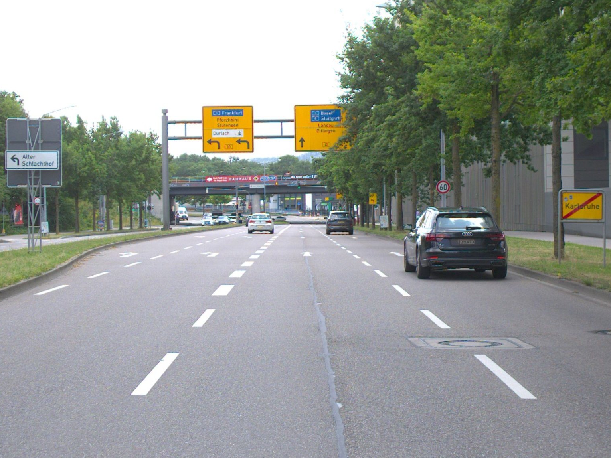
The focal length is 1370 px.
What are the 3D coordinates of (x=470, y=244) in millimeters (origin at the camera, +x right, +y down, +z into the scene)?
(3106, 292, 25791)

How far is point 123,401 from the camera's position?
10.3 metres

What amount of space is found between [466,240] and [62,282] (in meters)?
7.64

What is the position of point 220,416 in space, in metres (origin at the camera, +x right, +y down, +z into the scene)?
(-0.59, 1.28, 9.43)

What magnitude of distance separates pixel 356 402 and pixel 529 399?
4.42 feet

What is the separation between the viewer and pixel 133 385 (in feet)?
36.5

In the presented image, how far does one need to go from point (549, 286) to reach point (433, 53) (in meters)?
22.1

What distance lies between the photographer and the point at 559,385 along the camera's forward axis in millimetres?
11178

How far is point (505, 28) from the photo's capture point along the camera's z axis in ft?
113

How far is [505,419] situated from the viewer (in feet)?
31.2

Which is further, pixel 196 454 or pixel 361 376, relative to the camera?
pixel 361 376

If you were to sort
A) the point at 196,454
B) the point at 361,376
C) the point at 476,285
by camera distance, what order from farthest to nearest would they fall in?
the point at 476,285 > the point at 361,376 > the point at 196,454

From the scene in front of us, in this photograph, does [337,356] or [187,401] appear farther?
[337,356]

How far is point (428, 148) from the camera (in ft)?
215

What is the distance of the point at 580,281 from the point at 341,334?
1011 cm

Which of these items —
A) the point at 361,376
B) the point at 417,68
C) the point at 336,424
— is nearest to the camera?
the point at 336,424

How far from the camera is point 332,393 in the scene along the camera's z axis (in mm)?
10684

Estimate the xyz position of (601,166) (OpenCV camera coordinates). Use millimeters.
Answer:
(15549, -3276, 71875)

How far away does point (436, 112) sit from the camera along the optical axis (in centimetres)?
5563

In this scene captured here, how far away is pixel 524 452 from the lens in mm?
8305

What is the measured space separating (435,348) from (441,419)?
4548 mm

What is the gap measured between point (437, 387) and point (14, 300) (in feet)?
35.9

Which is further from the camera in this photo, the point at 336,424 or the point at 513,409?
the point at 513,409
